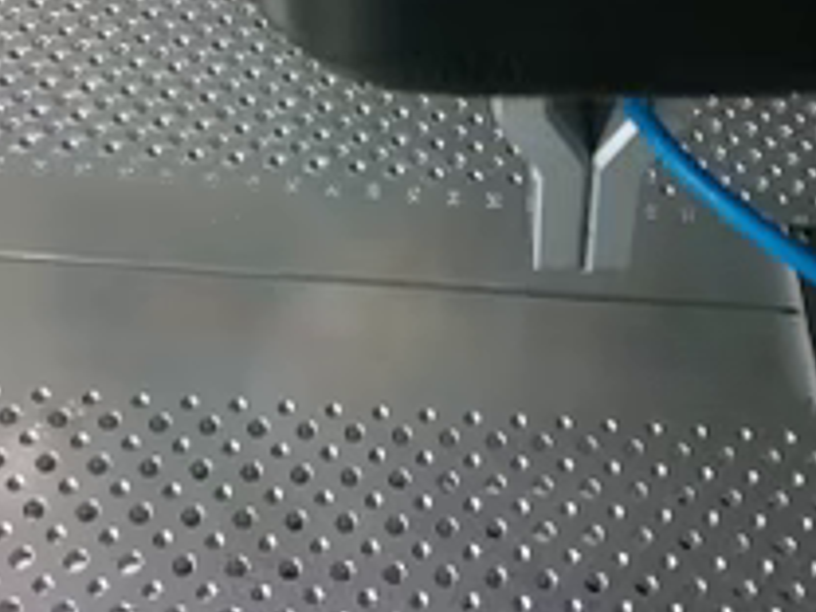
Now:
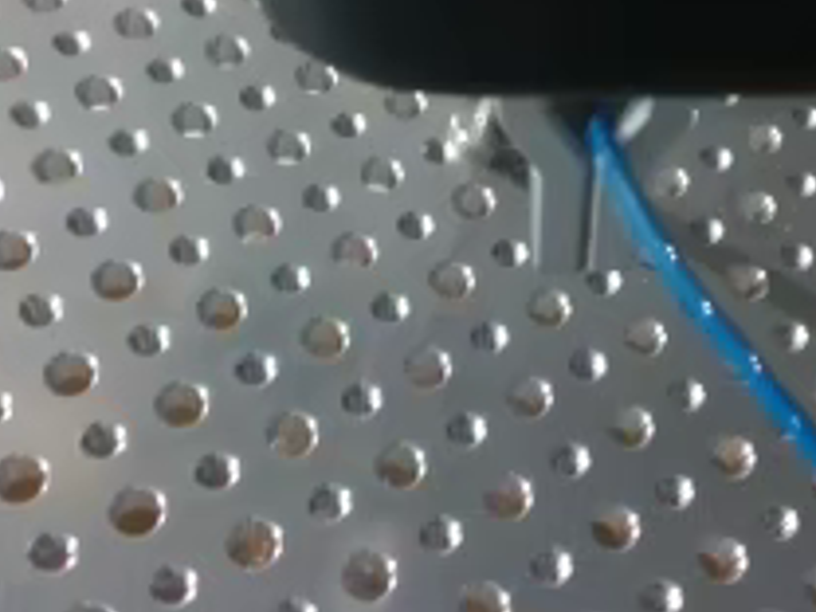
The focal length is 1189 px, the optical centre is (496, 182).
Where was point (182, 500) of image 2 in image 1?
out of view
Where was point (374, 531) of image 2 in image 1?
out of view
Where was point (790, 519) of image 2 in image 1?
out of view
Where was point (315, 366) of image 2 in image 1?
out of view
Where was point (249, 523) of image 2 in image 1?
out of view
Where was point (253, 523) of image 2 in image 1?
out of view
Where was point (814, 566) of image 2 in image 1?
out of view
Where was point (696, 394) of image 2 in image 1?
out of view
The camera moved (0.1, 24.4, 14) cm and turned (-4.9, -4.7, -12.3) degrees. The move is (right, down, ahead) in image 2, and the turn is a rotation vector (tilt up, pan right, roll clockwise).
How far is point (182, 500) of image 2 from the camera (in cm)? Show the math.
Match in image 1: out of view, so can't triangulate
Depth ~ 20.3 cm
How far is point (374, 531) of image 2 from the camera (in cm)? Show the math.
Match in image 1: out of view, so can't triangulate
Depth ~ 20.6 cm
